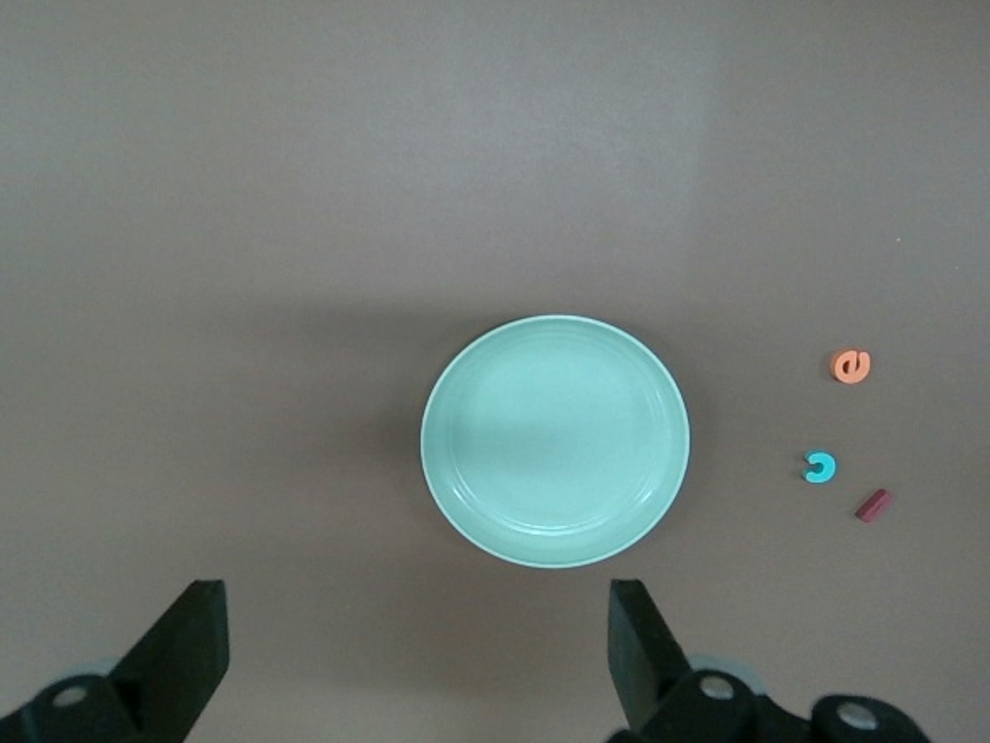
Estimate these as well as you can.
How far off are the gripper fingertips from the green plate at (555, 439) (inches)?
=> 13.5 in
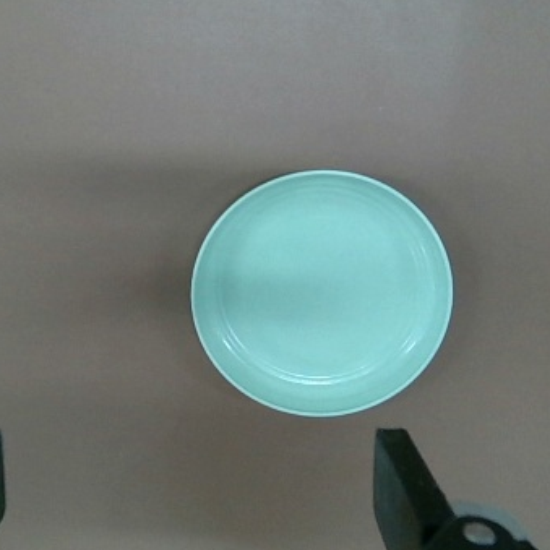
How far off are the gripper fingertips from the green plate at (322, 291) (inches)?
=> 13.5 in
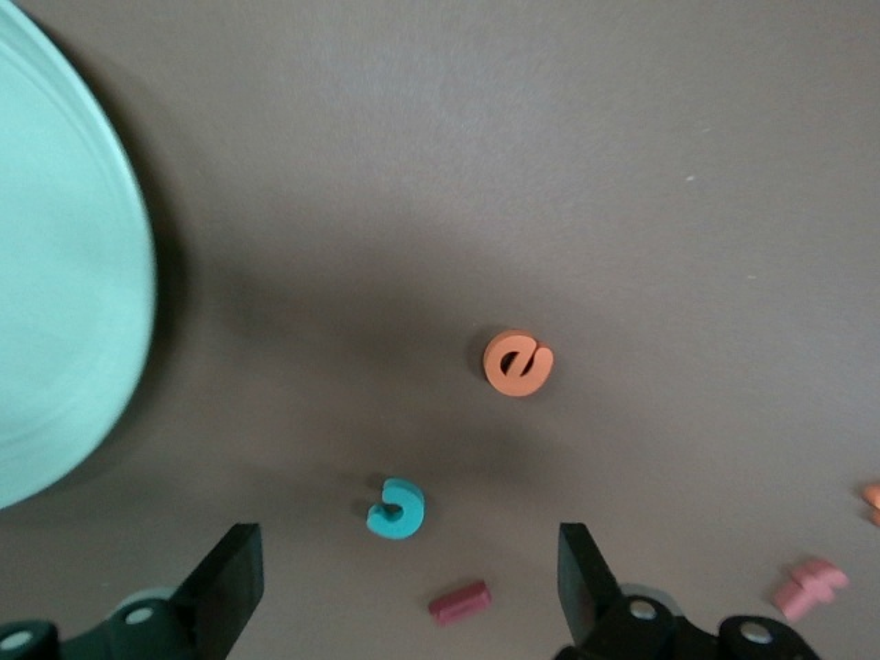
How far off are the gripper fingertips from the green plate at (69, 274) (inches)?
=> 6.0 in
